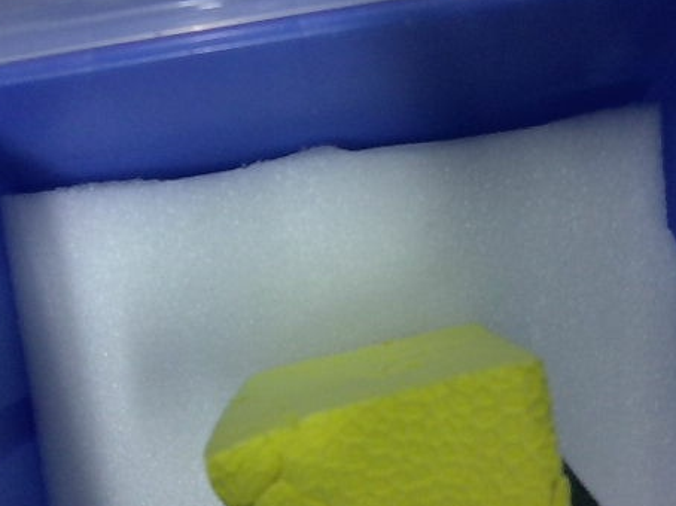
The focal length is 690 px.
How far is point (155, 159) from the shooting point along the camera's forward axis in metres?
0.177

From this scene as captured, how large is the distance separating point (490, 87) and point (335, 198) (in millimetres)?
47

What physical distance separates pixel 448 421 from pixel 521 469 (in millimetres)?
15

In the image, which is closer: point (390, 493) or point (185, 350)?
point (390, 493)

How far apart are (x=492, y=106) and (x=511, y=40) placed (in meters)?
0.024

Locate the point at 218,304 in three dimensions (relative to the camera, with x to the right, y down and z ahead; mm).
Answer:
(-31, 13, 179)

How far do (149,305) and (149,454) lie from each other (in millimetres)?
39

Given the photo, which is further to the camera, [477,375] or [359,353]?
[359,353]

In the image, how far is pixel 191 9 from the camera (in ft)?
0.471

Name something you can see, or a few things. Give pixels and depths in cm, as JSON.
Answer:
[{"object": "yellow foam block", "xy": [410, 482], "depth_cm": 11.9}]

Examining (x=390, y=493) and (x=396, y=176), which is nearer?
(x=390, y=493)

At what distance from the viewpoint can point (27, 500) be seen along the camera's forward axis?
0.574 feet

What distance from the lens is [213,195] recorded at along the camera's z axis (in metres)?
0.178

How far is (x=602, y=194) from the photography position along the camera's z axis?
173 mm

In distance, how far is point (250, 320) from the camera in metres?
0.179

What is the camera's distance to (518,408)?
120mm

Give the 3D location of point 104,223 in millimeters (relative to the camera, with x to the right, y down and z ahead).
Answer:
(-60, -8, 179)

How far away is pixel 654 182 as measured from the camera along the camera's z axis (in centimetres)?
17.2
